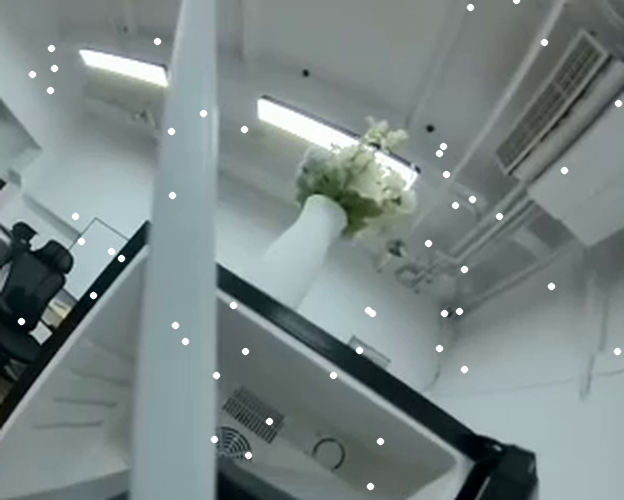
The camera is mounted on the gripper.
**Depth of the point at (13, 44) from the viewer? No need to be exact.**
about 231 centimetres

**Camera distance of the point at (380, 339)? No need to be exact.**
about 315 centimetres

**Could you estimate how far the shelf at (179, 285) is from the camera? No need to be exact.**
about 7 centimetres

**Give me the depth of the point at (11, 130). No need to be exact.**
about 311 centimetres

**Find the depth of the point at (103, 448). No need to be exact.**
about 33 centimetres

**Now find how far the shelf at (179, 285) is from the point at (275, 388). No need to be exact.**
about 42 centimetres

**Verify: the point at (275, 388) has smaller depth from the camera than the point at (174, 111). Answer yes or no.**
no

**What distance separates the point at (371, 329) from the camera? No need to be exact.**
about 319 centimetres

